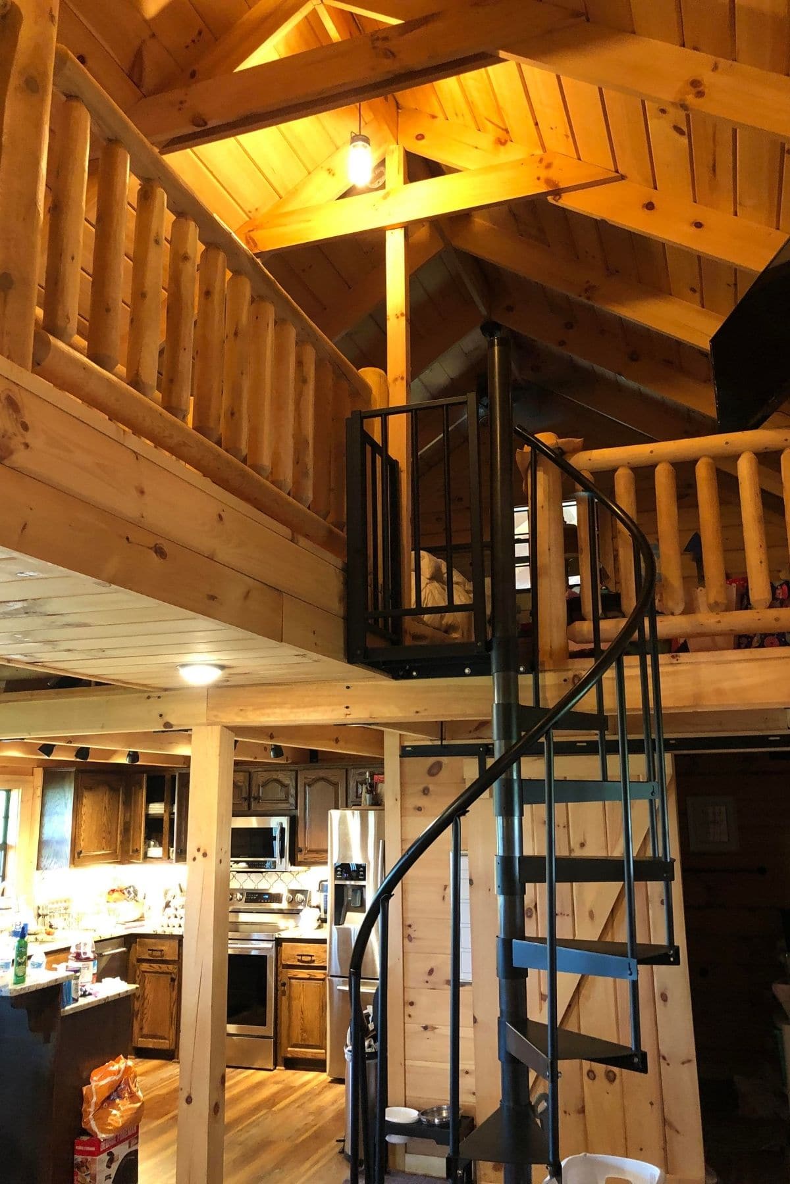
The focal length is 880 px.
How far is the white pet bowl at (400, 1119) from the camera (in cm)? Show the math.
Endpoints: (402, 1106), (402, 1144)
Physical size: about 21.0 cm
Size in the image = 1144 - 1106 = 38 px
Depth = focal length * physical size / size in the image = 880 * 21.0 / 38 = 486.3 cm
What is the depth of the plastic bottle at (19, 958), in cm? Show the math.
Endpoints: (21, 924), (19, 985)
Physical size: about 31.4 cm
Size in the image = sqrt((21 - 19)^2 + (985 - 924)^2) = 61 px
Depth = focal length * physical size / size in the image = 880 * 31.4 / 61 = 453.0 cm
